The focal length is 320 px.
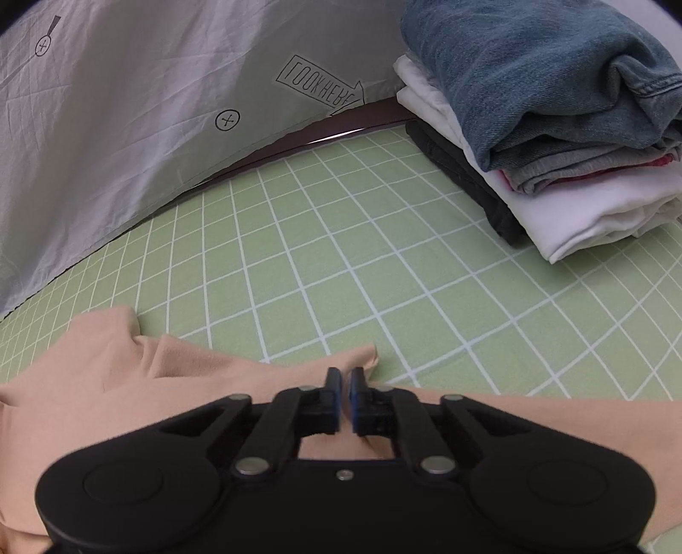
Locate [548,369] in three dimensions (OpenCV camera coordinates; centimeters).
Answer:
(12.1, 4.4, 16.0)

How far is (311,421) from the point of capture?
9.1cm

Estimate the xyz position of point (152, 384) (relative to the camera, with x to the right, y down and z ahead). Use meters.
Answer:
(-0.125, 0.057, 0.169)

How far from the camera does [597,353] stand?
0.158 metres

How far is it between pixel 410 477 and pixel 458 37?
263 mm

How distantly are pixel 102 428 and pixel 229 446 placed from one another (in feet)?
0.574

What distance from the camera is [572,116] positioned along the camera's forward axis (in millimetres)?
140

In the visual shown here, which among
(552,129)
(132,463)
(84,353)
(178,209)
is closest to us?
(132,463)

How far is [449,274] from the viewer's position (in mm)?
219

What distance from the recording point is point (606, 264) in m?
0.201

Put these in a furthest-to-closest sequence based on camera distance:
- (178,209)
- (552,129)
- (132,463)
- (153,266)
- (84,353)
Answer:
(178,209), (153,266), (84,353), (552,129), (132,463)

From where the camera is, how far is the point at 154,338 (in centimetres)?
20.6

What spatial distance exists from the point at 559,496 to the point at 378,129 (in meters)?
0.456

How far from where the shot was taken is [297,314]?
216mm

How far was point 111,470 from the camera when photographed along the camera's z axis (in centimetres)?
4.3

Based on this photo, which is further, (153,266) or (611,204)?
(153,266)

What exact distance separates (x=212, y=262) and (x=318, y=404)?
0.216 metres

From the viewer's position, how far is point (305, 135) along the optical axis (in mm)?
379

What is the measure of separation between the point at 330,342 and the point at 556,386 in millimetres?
143

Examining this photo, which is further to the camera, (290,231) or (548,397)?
(290,231)

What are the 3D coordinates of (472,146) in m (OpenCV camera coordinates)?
(0.075, -0.091, 0.169)

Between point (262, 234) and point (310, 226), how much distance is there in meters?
0.046

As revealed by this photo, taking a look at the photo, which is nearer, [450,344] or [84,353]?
[450,344]
